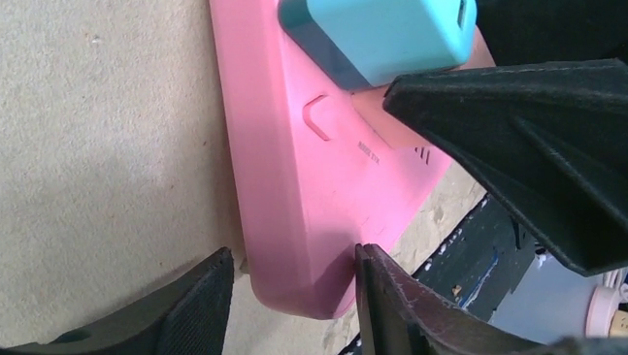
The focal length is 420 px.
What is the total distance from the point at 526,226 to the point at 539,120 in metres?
0.035

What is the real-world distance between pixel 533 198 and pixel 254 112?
0.091m

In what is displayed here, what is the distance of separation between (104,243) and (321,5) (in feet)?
0.326

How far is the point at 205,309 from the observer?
0.107m

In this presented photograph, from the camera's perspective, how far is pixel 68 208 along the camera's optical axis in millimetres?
125

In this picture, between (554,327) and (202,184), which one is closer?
(202,184)

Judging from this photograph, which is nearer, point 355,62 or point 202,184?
point 355,62

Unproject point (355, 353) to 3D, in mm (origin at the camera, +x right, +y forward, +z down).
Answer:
(24, 237, 101)

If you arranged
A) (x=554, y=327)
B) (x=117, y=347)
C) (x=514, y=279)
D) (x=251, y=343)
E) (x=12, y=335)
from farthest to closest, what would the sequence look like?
1. (x=554, y=327)
2. (x=514, y=279)
3. (x=251, y=343)
4. (x=12, y=335)
5. (x=117, y=347)

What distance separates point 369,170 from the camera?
0.161 m

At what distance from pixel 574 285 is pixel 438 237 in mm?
437

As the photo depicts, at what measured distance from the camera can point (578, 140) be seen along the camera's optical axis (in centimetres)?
10.7

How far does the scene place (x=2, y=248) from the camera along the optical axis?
11.5 cm

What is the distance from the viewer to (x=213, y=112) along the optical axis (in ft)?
0.508

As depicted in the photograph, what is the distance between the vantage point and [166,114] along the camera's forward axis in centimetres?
14.3

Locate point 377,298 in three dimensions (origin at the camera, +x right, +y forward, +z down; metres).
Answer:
(0.018, 0.115, 0.034)

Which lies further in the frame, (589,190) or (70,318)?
(70,318)

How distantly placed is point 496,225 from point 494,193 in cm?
25.8

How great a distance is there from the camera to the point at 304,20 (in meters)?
0.120

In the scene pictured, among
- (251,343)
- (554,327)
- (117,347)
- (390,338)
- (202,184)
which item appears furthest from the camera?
(554,327)

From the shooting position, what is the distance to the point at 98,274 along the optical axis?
134mm

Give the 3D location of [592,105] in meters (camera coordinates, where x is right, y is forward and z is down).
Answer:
(0.066, 0.097, -0.017)

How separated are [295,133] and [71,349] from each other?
0.274 ft
